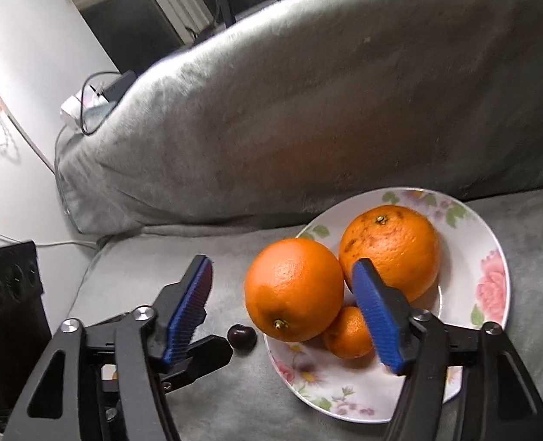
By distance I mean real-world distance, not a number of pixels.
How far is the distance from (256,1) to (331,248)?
3.290 feet

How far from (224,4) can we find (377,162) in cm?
23.8

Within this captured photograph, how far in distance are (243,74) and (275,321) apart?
0.16m

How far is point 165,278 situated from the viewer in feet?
1.09

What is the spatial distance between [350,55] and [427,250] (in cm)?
12.8

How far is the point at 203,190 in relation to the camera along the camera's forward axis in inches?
10.38

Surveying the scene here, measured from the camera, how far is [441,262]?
16.9 cm

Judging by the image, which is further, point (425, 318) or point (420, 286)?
point (420, 286)

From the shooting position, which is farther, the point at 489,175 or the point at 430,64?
the point at 489,175

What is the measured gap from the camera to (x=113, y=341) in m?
0.07

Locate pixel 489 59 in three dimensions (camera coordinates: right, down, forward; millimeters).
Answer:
(136, -95, 99)

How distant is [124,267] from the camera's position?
404 mm

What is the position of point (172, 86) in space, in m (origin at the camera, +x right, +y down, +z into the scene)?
(-0.082, -0.106, 0.185)

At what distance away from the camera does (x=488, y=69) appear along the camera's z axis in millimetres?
104

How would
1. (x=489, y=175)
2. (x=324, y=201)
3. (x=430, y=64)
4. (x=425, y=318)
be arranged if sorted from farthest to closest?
(x=324, y=201)
(x=489, y=175)
(x=430, y=64)
(x=425, y=318)

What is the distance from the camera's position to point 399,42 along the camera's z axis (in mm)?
117

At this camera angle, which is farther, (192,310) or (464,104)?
(464,104)

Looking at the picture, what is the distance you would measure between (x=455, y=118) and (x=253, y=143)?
6.03 inches

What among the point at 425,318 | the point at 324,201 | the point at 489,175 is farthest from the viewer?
the point at 324,201

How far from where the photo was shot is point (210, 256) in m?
0.32

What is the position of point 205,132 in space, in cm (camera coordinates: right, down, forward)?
(-5.3, -6.9, 20.1)

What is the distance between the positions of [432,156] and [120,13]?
0.94 metres

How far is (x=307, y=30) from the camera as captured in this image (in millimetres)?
128
